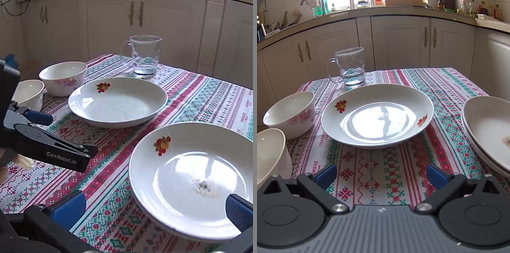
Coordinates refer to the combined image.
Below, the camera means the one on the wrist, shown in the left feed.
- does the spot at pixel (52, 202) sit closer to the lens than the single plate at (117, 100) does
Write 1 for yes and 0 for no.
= 1
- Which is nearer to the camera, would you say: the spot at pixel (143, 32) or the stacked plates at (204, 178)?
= stacked plates at (204, 178)
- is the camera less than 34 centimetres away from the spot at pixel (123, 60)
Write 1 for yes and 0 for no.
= 0
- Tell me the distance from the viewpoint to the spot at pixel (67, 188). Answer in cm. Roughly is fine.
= 26
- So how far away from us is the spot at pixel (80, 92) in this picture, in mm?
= 427
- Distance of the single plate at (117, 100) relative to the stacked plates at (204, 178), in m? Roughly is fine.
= 0.25
